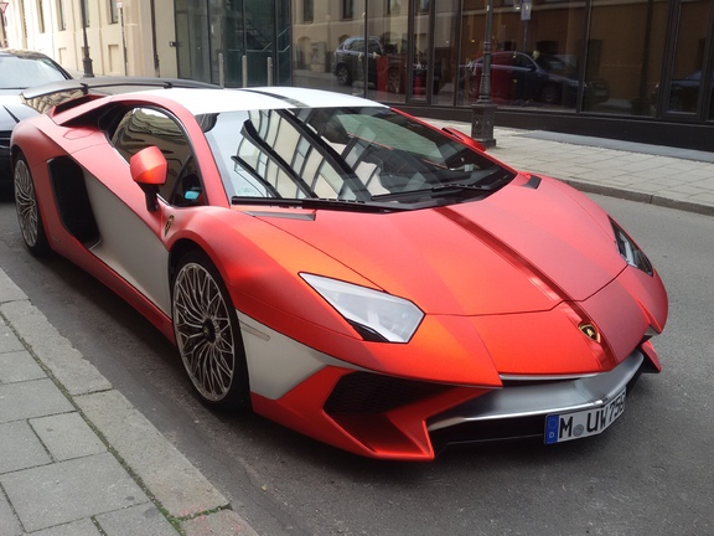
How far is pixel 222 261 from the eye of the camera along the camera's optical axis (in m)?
3.02

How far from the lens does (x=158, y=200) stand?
3668mm

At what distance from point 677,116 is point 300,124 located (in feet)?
32.5

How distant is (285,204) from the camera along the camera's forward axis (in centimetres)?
327

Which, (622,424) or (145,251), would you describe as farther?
(145,251)

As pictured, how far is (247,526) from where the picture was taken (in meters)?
2.42

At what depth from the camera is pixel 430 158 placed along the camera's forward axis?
3984 millimetres

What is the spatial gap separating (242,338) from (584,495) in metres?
1.41

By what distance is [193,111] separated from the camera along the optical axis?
3834 mm

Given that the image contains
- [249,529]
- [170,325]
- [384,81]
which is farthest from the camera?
[384,81]

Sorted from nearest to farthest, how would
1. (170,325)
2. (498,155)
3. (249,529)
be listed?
(249,529), (170,325), (498,155)

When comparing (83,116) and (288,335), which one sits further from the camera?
(83,116)

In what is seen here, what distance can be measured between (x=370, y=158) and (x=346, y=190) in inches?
15.3

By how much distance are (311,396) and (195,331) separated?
82 cm

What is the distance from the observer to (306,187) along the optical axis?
3.38m

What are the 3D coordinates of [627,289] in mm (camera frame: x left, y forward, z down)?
(-1150, 3168, 92)

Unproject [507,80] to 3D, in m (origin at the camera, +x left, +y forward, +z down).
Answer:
(-2.94, 14.55, -3.66)

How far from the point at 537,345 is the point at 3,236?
194 inches

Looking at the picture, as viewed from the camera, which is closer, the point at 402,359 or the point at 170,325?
the point at 402,359

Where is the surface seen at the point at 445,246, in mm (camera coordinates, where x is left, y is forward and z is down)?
(-363, 3053, -89)

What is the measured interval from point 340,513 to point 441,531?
358 millimetres

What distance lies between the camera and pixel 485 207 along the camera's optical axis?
3471 mm

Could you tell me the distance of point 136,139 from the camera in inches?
165
